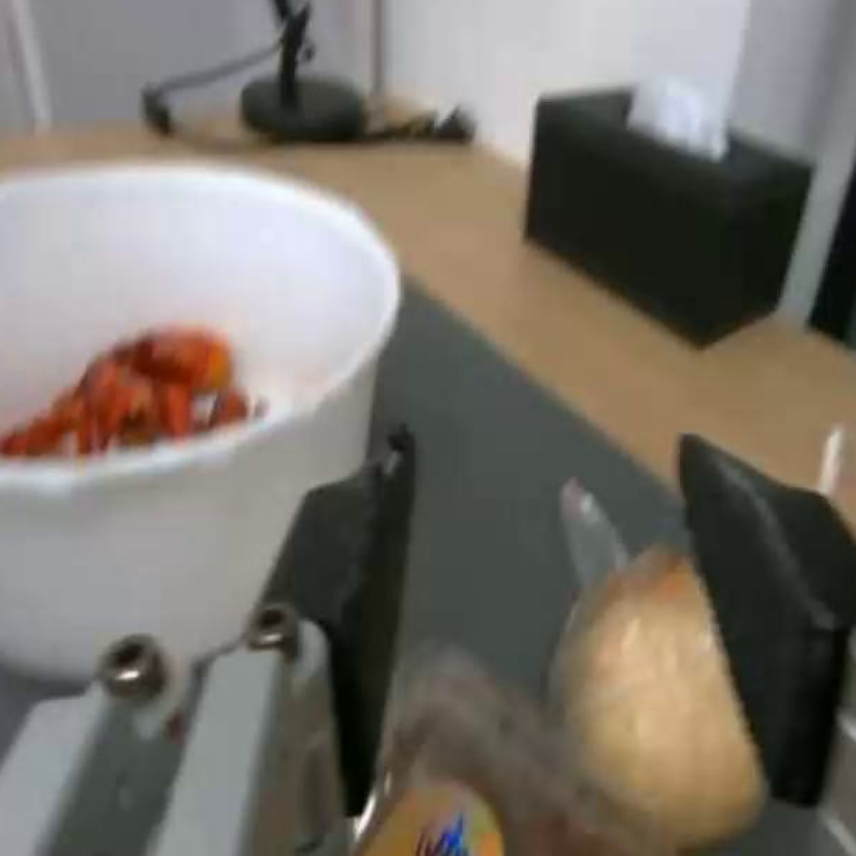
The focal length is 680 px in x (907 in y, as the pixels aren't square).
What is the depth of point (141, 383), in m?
0.346
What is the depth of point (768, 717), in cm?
9.6
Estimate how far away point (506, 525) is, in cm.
35.5
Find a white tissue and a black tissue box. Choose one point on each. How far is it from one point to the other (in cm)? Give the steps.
White tissue: at (670, 108), depth ≈ 54.6 cm
Black tissue box: at (689, 233), depth ≈ 50.1 cm
Gap in the image plane ≈ 8.9 cm
Depth gap = 54.6 − 50.1 = 4.5 cm
Total distance = √(gap in the image plane² + depth gap²) = √(8.9² + 4.5²) = 10.0 cm
